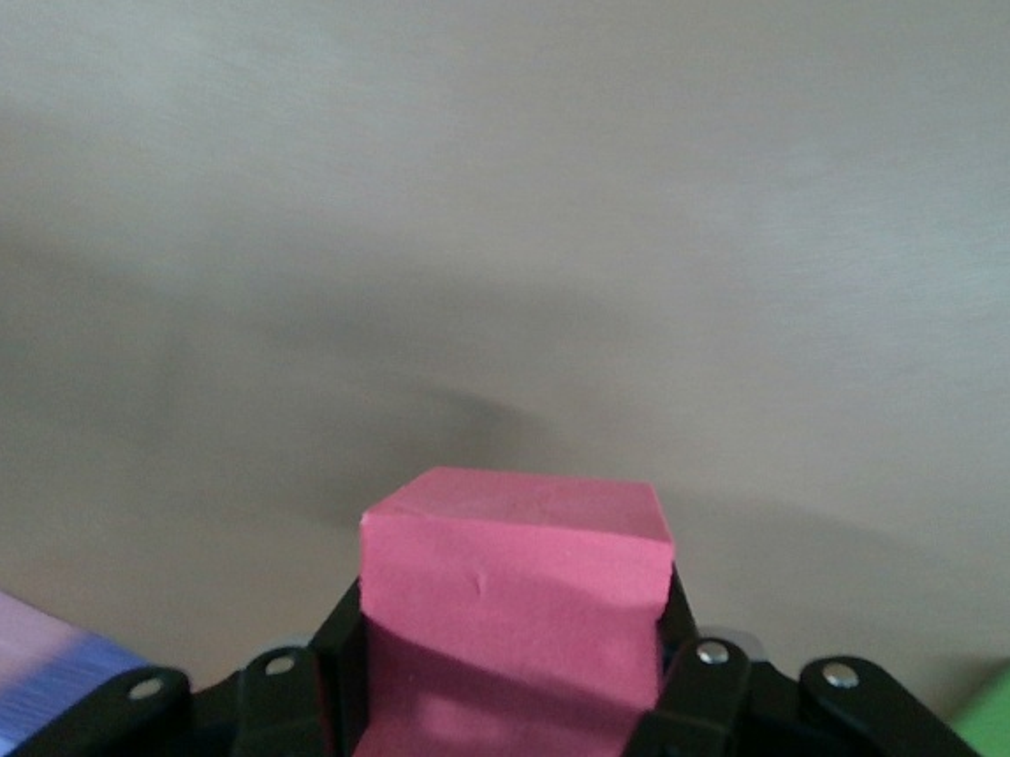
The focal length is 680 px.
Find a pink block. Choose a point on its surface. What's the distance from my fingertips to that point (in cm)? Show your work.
Where the fingertips would meet: pixel (518, 585), depth: about 16.4 cm
Pink block: pixel (514, 588), depth: about 12.5 cm
Ahead = object depth - fingertip depth = 12.5 - 16.4 = -3.9 cm
Right of the fingertips: about 0.2 cm
Down from the fingertips: about -1.4 cm
Total distance = sqrt(ahead^2 + right^2 + down^2) = sqrt((-3.9)^2 + 0.2^2 + (-1.4)^2) = 4.1 cm
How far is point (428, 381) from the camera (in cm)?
28.3
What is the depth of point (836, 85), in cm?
25.4
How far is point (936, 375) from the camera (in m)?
0.259
